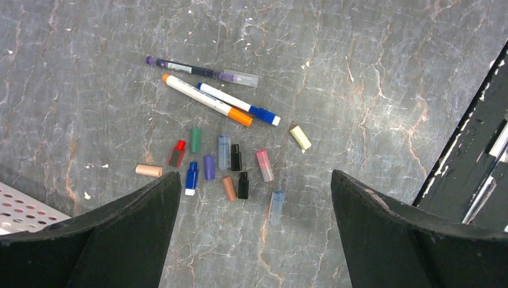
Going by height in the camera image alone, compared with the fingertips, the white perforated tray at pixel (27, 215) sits lower.
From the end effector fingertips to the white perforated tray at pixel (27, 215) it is 0.308 m.
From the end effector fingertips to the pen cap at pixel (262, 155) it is 0.177 m.
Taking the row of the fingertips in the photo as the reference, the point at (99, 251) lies below it.
